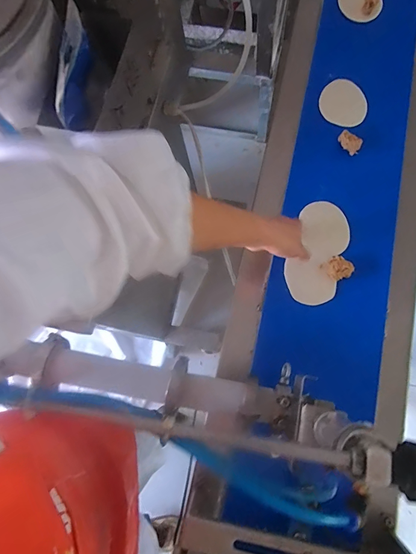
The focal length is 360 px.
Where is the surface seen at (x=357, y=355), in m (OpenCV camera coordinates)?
(0.233, 0.120, 0.535)

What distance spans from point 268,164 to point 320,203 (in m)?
0.12

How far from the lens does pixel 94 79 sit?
1.807 ft

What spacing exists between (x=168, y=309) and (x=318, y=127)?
2.731 ft

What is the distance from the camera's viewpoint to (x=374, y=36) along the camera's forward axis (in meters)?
0.66

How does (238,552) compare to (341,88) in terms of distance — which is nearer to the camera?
(238,552)

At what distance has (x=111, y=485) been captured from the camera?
22.71 inches

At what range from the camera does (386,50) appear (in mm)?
643

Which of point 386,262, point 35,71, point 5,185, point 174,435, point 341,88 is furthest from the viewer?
point 341,88

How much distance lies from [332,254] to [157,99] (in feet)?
1.41

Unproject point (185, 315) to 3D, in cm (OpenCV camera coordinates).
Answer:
(-7.8, 14.1, 138.0)

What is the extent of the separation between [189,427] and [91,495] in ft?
1.09

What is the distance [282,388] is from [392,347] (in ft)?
0.69

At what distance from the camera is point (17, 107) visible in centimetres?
47.6

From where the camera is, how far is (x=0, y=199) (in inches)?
8.48

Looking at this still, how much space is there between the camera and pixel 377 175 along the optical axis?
61.0 cm

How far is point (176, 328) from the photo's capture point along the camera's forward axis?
1291 mm

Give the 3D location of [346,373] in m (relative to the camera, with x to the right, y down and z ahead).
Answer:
(0.212, 0.145, 0.530)

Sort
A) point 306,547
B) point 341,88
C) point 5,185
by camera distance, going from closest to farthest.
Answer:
point 5,185 → point 306,547 → point 341,88

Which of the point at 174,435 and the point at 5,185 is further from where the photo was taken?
the point at 174,435

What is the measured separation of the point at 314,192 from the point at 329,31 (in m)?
0.35

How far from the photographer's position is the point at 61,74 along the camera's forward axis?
18.00 inches

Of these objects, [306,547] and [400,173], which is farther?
[400,173]
